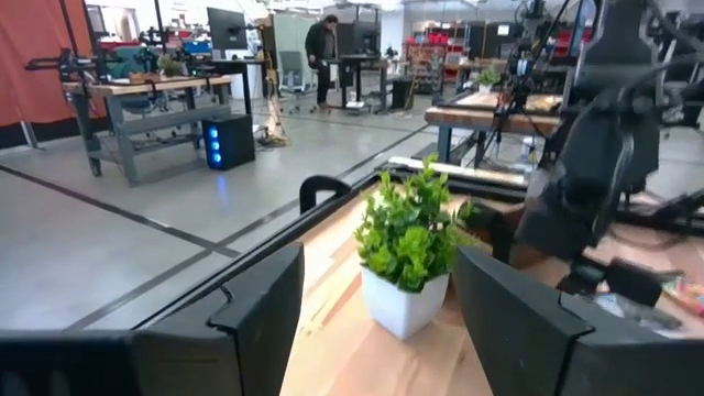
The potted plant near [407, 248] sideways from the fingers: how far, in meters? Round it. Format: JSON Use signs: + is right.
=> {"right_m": 0.03}
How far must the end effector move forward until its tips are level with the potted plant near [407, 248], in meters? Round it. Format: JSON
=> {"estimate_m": 0.18}
